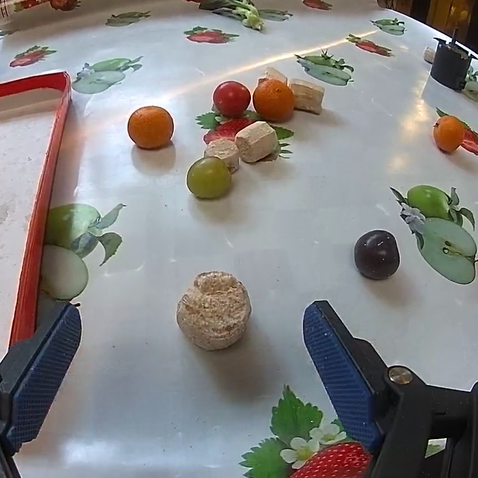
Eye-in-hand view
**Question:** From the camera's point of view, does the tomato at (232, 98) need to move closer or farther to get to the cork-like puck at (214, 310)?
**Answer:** closer

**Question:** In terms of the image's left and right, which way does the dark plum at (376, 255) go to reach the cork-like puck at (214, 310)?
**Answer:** left

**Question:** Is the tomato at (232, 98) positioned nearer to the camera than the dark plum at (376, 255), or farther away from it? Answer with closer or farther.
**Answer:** farther

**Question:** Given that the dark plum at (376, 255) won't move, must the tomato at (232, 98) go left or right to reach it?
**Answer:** right

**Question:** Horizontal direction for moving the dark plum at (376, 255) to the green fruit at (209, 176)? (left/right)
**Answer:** left

